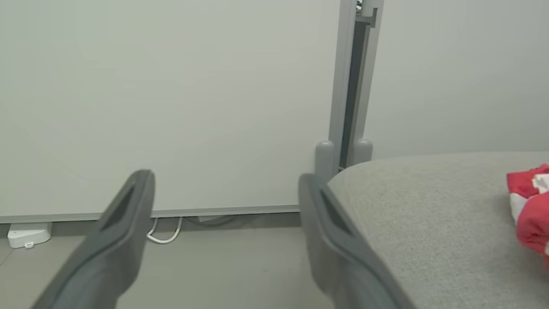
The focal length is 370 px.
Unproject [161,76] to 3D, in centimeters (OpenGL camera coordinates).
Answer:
(-21.8, 15.1, -68.8)

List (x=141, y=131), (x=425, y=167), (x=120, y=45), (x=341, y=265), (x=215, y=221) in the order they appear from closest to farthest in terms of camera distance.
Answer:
(x=341, y=265) → (x=425, y=167) → (x=120, y=45) → (x=141, y=131) → (x=215, y=221)

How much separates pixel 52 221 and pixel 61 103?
0.307 meters

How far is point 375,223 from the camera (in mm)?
381

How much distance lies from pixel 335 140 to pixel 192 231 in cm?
40.5

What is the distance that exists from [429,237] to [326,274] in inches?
11.40

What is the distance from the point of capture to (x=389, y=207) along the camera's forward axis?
15.58 inches

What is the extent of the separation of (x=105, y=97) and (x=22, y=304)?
0.448 metres

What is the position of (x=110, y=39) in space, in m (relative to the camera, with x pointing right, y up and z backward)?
(-0.302, 0.213, -0.647)

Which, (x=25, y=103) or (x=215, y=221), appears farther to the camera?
(x=215, y=221)

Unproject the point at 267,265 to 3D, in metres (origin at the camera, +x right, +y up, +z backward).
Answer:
(-0.016, -0.241, -0.792)

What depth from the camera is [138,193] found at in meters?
0.092

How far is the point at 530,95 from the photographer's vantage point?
0.789m

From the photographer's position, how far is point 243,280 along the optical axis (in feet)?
2.463

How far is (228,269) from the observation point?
0.776 metres

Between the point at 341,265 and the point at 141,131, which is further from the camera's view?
the point at 141,131

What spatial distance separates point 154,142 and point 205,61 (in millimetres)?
204

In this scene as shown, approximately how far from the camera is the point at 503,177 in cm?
42.3

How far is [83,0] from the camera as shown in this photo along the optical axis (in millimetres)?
613

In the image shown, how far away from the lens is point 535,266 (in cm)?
29.7

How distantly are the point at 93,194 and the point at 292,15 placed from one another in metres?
0.569

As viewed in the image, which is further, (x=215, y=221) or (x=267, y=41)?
(x=215, y=221)

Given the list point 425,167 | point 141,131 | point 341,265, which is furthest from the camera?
point 141,131
